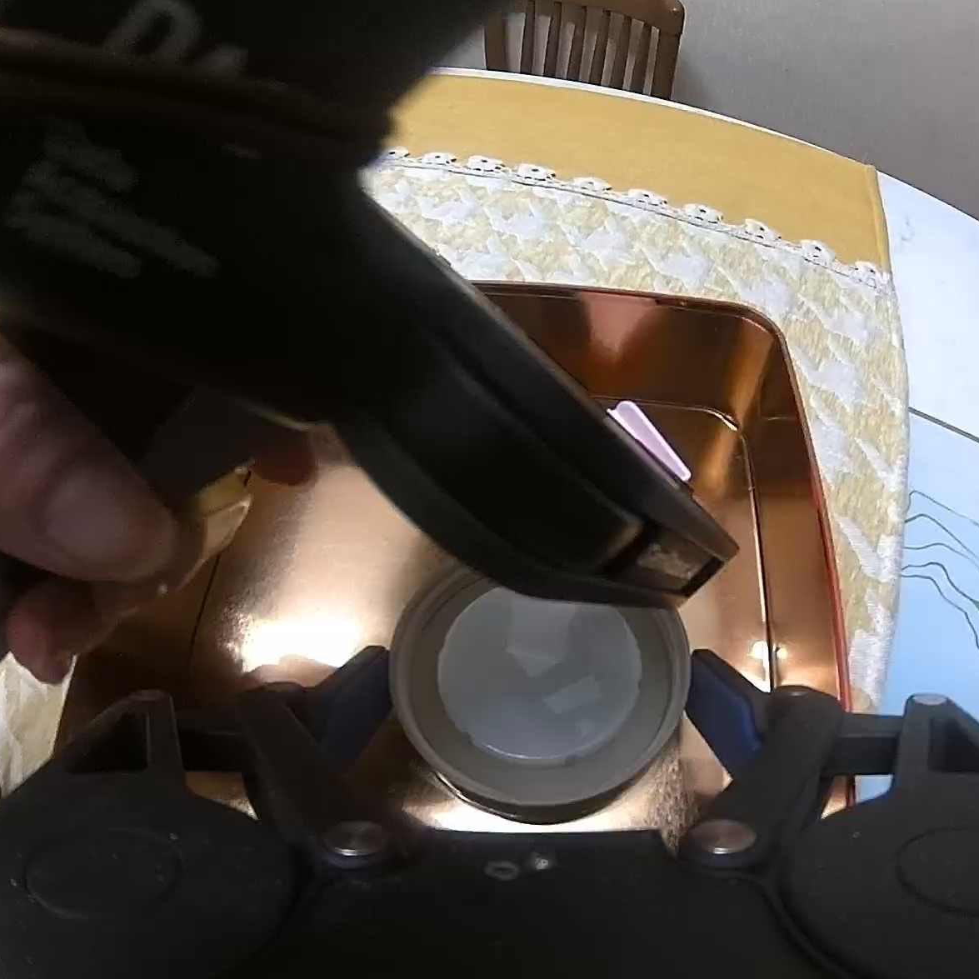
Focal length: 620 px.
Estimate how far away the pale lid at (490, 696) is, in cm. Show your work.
Actual size: about 6.2 cm
Opposite edges: (389, 677), (675, 731)
Size in the image = sqrt((675 - 389)^2 + (731 - 677)^2) = 291 px
Depth = focal length * actual size / size in the image = 620 * 6.2 / 291 = 13.2 cm
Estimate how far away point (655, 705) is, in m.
0.13
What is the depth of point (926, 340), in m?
0.28
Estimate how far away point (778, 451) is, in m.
0.18
